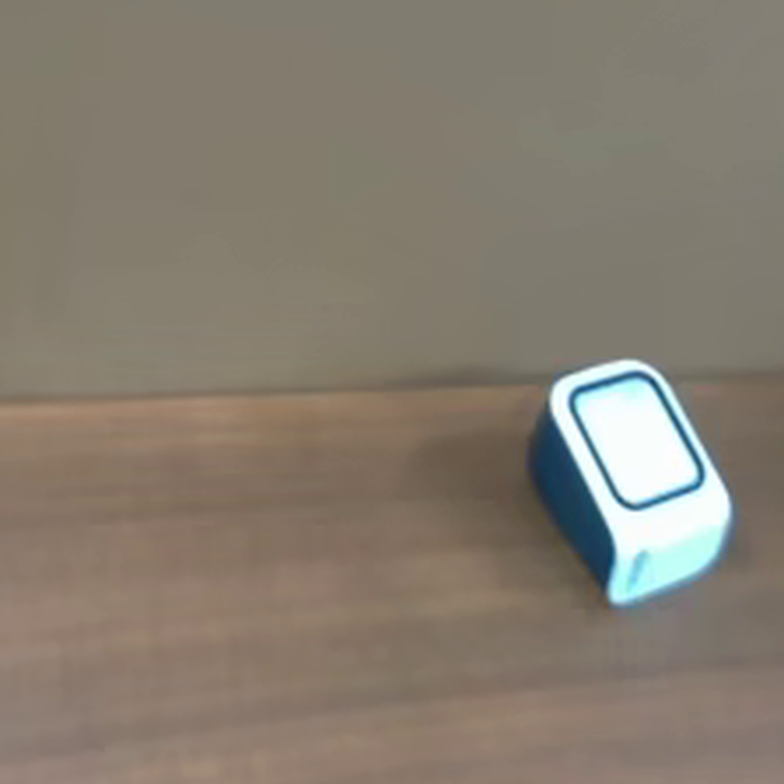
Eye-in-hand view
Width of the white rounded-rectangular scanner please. 9.8 cm
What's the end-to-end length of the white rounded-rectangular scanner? 14.0 cm
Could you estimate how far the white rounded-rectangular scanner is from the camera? 66.5 cm
